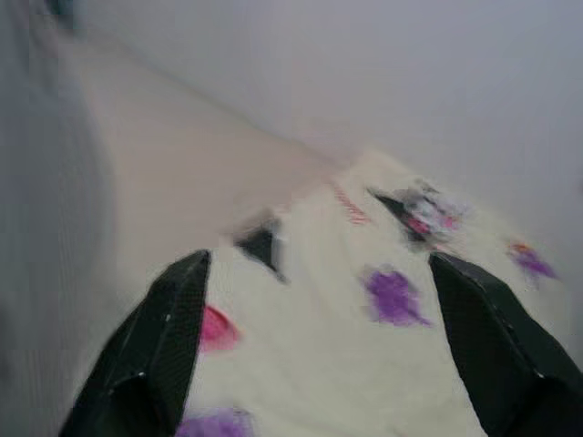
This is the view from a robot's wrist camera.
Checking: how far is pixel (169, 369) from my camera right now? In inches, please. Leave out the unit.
3.0
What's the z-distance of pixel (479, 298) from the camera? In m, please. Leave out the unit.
0.083
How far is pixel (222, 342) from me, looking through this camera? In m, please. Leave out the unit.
0.461
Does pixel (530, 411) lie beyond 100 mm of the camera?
No.
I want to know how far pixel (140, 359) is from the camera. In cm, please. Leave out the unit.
6.8
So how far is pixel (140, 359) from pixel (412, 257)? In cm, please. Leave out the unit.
72.7
